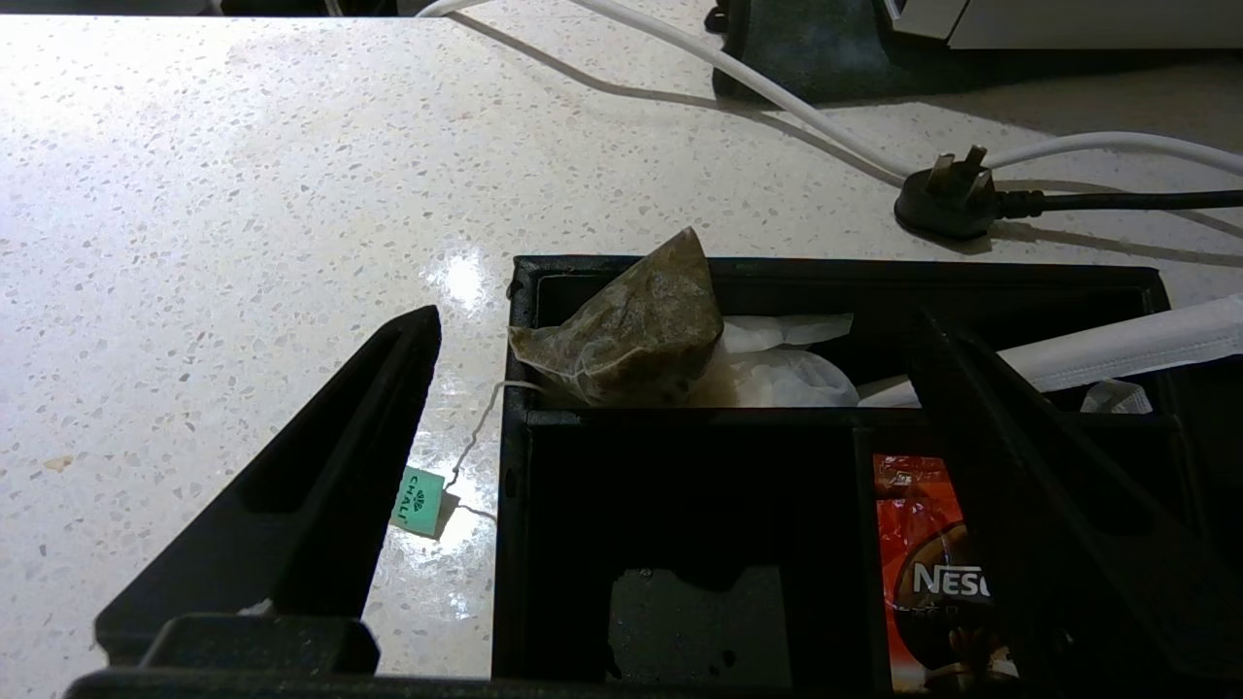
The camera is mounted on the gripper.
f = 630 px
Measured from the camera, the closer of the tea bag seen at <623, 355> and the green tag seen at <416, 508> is the tea bag.
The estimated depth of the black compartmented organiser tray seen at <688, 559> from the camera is 20 centimeters.
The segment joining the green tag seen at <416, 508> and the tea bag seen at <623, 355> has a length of 12 centimeters.
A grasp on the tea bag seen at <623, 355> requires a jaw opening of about 4 centimeters.
